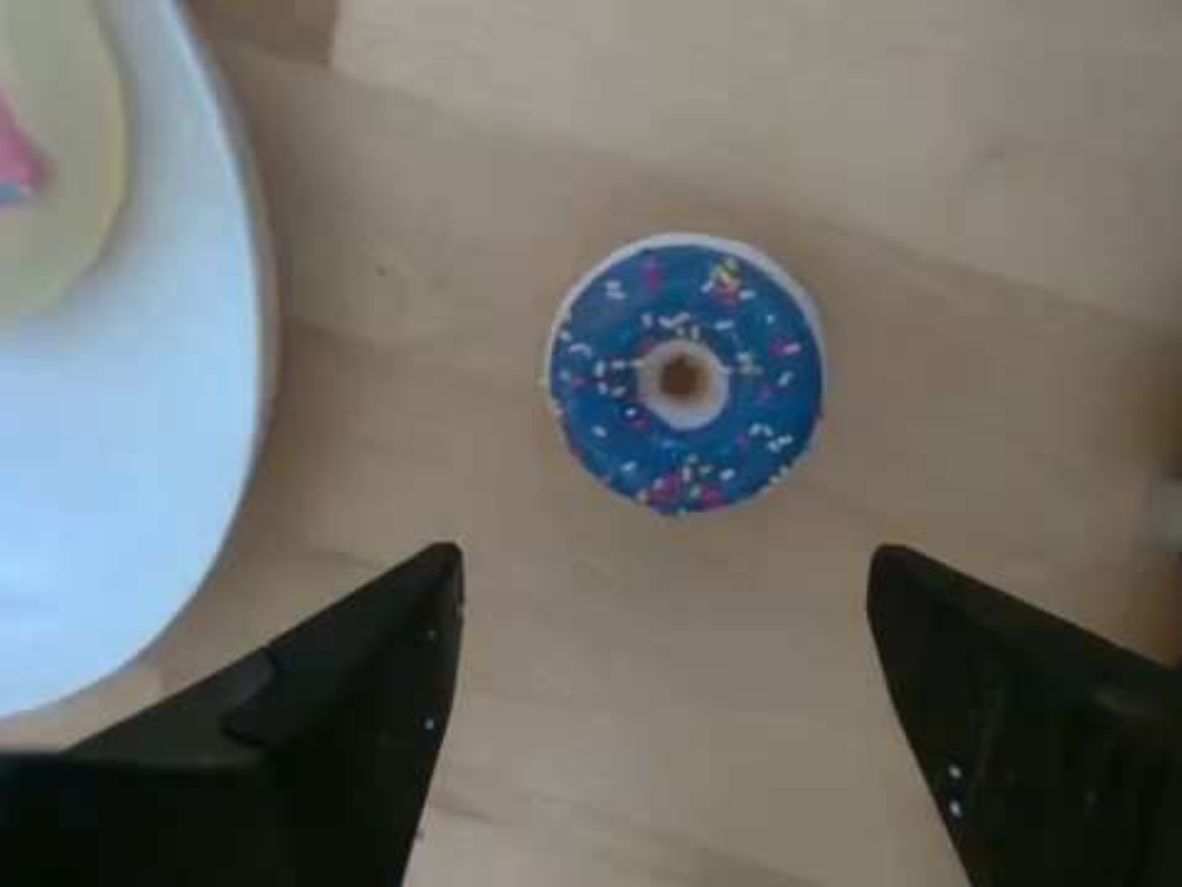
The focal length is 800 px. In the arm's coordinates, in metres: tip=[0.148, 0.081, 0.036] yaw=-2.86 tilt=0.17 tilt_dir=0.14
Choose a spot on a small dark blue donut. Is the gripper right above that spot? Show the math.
Small dark blue donut: pixel (683, 373)
Spot straight below the gripper: (701, 486)
Gap right in the image: about -0.004 m
Gap up in the image: about 0.019 m
Image right, in the arm's axes = (cos(yaw), sin(yaw)) = (cos(-2.86), sin(-2.86)) = (-0.961, -0.278)
Image up, in the arm's axes = (-sin(yaw), cos(yaw)) = (0.278, -0.961)
Move = gap right * image right + gap up * image up = -0.004 * (-0.961, -0.278) + 0.019 * (0.278, -0.961) = (0.009, -0.017) m
Target = tip + move = (0.148, 0.081) + (0.009, -0.017) = (0.157, 0.064) m
Length of the move = sqrt(0.009^2 + (-0.017)^2) = 0.019 m
Lined up (within 0.02 m)? 0.019 < 0.02, so yes
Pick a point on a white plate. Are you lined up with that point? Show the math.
White plate: pixel (45, 494)
Spot straight below the gripper: (701, 486)
Gap right in the image: about -0.143 m
Gap up in the image: about -0.014 m
Image right, in the arm's axes = (cos(yaw), sin(yaw)) = (cos(-2.86), sin(-2.86)) = (-0.961, -0.278)
Image up, in the arm's axes = (-sin(yaw), cos(yaw)) = (0.278, -0.961)
Move = gap right * image right + gap up * image up = -0.143 * (-0.961, -0.278) + (-0.014) * (0.278, -0.961) = (0.134, 0.053) m
Target = tip + move = (0.148, 0.081) + (0.134, 0.053) = (0.282, 0.134) m
Length of the move = sqrt(0.134^2 + 0.053^2) = 0.144 m
Lined up (within 0.02 m)? 0.144 >= 0.02, so no
